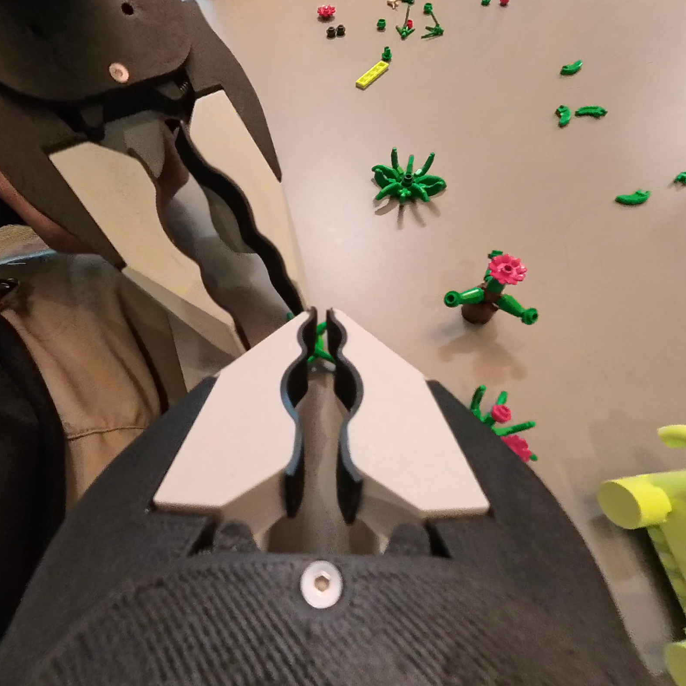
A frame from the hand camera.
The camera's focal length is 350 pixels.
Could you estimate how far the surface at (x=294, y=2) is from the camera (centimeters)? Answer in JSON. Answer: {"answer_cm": 31.1}
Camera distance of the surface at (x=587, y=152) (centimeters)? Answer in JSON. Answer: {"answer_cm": 23.3}
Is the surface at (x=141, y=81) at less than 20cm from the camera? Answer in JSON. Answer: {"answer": true}
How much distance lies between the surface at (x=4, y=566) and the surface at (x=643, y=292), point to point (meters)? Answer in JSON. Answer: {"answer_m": 0.309}
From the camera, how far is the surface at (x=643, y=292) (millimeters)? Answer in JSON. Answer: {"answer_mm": 191}
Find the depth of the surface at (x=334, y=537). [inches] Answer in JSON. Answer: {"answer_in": 5.6}
